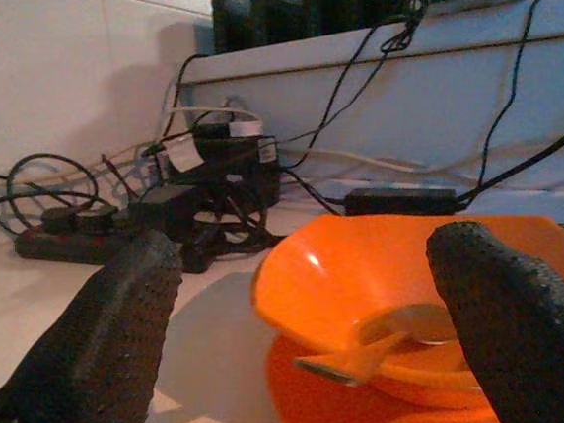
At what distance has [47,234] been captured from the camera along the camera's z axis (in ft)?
1.489

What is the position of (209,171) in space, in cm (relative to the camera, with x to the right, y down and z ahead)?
(-10.6, -5.7, 57.6)

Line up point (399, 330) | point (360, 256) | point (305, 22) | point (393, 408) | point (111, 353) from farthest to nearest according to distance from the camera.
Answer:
point (305, 22), point (360, 256), point (399, 330), point (393, 408), point (111, 353)

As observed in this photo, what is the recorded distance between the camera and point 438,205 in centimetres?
48.1

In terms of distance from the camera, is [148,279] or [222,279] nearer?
[148,279]

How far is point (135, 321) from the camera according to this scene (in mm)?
71

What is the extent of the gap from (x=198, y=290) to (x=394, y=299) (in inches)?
6.89

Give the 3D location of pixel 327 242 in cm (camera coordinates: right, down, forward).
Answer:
(3.3, 2.3, 29.3)

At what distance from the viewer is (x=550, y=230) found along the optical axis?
24.6 centimetres

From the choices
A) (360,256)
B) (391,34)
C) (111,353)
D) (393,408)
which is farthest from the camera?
(391,34)

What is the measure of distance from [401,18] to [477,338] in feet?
1.582

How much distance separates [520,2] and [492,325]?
0.455 meters

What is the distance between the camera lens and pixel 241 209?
1.540ft

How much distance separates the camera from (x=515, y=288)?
0.070 meters

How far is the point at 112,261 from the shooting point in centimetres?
8.3

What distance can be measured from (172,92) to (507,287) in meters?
0.731

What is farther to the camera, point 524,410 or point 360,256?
point 360,256

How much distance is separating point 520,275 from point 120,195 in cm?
64.3

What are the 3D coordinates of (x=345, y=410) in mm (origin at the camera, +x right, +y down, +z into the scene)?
(31, 97, 190)

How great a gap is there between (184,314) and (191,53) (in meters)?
0.594

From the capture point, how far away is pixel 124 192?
2.104 feet

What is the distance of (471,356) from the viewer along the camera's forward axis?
8.3 cm

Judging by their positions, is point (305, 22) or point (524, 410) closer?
point (524, 410)
